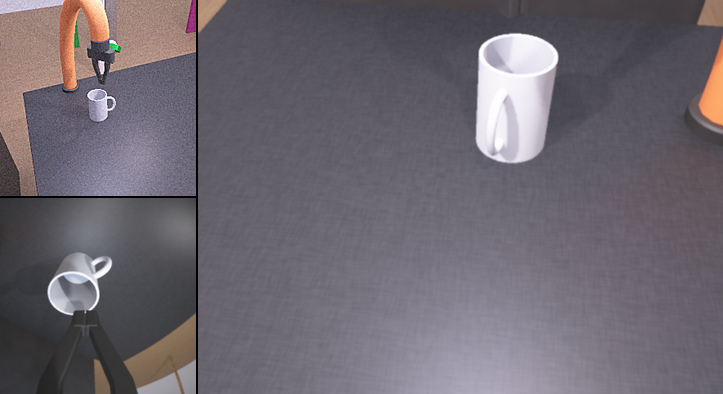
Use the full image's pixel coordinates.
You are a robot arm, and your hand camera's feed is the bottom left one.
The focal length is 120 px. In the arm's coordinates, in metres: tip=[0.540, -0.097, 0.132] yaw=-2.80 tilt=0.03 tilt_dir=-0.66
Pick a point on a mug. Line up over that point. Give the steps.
Mug: pixel (75, 285)
Going straight down, the gripper lands at: (86, 264)
Gap right in the picture ≈ -0.026 m
Gap up in the picture ≈ -0.048 m
Picture right, in the arm's axes = (cos(yaw), sin(yaw)) = (cos(-2.80), sin(-2.80)) = (-0.942, -0.335)
Picture up, in the arm's axes = (-sin(yaw), cos(yaw)) = (0.335, -0.942)
Move = gap right · picture right + gap up · picture up = -0.026 · (-0.942, -0.335) + (-0.048) · (0.335, -0.942) = (0.008, 0.054) m
New position = tip + move = (0.540, -0.097) + (0.008, 0.054) = (0.548, -0.043) m
Length of the move = √(0.008² + 0.054²) = 0.055 m
Lined up already (within 0.02 m)? 0.055 ≥ 0.02, so no
